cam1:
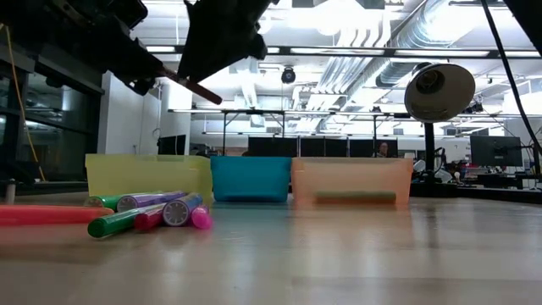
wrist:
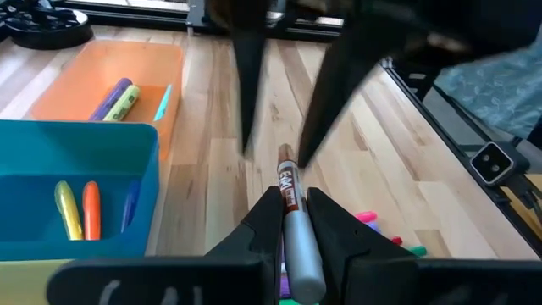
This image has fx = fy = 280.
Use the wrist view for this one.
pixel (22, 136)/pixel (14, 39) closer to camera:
Pixel (22, 136).
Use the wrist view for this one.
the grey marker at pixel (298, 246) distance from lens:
7.7 centimeters.
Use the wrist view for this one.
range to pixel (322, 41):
66.5 centimeters.
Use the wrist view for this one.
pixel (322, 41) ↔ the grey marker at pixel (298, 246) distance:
67.0 centimeters.
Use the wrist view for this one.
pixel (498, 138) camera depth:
209.1 centimeters.
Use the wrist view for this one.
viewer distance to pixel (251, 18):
11.1 centimeters.
